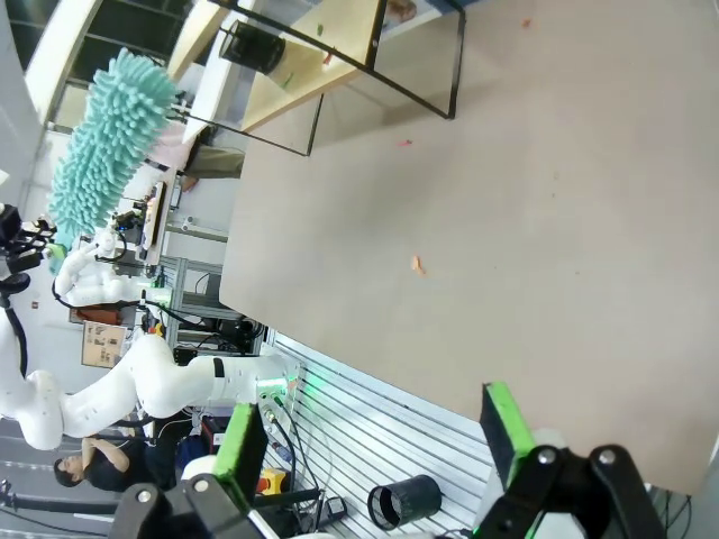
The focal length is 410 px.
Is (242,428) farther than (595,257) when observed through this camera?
No

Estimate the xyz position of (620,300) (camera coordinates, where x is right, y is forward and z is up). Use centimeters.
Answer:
(24.4, 32.4, -2.1)

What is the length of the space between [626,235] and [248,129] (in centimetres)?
64.9

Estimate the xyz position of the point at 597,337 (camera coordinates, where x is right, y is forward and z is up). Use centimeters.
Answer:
(22.6, 33.8, -5.7)

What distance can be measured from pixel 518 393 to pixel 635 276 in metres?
0.173

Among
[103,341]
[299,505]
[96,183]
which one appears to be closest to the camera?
[96,183]

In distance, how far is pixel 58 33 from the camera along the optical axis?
3210 mm

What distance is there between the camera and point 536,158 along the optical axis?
416mm

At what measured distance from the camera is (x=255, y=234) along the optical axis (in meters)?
1.001

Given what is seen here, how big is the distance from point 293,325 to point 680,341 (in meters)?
0.661

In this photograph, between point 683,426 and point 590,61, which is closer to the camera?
point 683,426

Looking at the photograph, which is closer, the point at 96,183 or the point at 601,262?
the point at 601,262

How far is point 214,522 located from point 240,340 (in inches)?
103.26

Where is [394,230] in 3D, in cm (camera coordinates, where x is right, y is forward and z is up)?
(5.1, 59.0, 6.9)

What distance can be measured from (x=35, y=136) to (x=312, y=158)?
526.6 cm

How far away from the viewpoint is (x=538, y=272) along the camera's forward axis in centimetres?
40.1

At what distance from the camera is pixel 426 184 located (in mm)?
551

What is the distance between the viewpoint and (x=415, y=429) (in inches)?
27.00

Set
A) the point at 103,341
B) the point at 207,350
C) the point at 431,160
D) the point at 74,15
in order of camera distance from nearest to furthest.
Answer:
the point at 431,160
the point at 207,350
the point at 103,341
the point at 74,15

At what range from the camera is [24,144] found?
357.3cm

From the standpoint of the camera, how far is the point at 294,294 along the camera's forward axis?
0.799 m

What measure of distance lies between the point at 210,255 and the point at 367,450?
353.1cm

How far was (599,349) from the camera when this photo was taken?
33.5 centimetres
